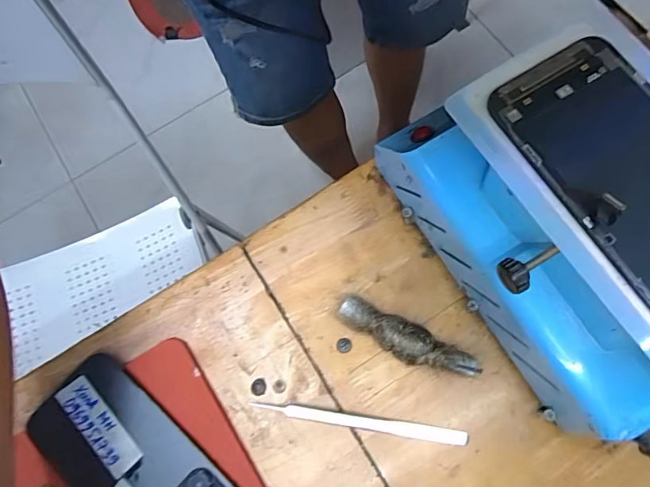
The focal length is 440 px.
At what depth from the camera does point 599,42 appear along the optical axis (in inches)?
9.05

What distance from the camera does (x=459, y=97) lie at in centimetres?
23.4

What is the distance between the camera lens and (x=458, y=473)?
0.951 feet

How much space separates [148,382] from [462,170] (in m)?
0.268

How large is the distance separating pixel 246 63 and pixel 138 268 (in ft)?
1.124

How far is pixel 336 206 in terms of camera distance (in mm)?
373

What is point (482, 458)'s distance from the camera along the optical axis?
292 millimetres

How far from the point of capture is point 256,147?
120.6 centimetres

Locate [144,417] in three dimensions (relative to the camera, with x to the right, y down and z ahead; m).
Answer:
(-0.129, 0.127, 0.322)

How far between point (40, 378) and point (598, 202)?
396 mm

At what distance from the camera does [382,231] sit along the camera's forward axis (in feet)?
1.181

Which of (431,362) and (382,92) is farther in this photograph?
(382,92)

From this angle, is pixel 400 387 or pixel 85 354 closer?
pixel 400 387

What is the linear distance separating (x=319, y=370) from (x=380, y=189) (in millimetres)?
156

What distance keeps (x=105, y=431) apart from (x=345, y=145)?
2.441 feet

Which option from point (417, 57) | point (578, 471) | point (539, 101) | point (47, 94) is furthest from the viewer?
point (47, 94)

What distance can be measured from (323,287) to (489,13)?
1416 millimetres

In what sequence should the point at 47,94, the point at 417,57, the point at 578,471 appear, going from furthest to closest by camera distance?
1. the point at 47,94
2. the point at 417,57
3. the point at 578,471

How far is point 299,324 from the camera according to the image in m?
0.344

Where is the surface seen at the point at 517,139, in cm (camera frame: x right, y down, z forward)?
(9.7, -5.2, 21.9)

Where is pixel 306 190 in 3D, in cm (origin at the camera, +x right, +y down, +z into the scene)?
(-4.4, -13.6, 119.7)

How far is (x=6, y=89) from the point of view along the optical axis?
126.8 centimetres

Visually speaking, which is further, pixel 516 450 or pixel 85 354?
pixel 85 354
